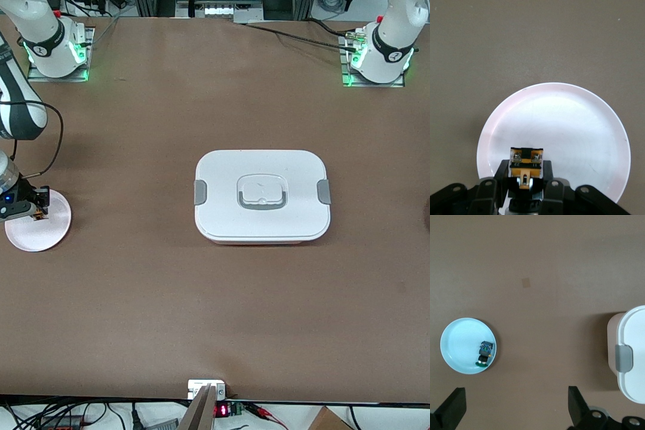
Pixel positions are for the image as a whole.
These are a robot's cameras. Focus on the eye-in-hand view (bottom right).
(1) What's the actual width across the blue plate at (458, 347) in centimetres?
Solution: 18.6
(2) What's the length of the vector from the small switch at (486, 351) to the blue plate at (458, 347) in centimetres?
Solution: 10.6
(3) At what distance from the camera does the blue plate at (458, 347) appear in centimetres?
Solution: 57.8
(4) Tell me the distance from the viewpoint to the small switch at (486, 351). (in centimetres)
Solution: 54.7
